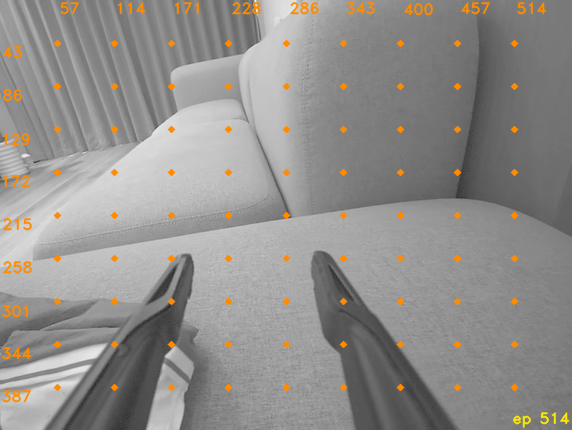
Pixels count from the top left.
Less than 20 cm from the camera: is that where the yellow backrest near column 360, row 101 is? No.
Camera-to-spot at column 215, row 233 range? 41.6 cm.
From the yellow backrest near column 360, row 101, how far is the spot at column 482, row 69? 21.1 cm.
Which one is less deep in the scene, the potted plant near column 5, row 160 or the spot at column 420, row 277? The spot at column 420, row 277.
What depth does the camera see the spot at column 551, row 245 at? 33.4 cm.
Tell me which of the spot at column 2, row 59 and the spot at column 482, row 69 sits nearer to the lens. The spot at column 482, row 69.
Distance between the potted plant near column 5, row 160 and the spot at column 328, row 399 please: 379.2 cm.
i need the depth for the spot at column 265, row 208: 61.5 cm.
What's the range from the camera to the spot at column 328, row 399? 18.5 cm.
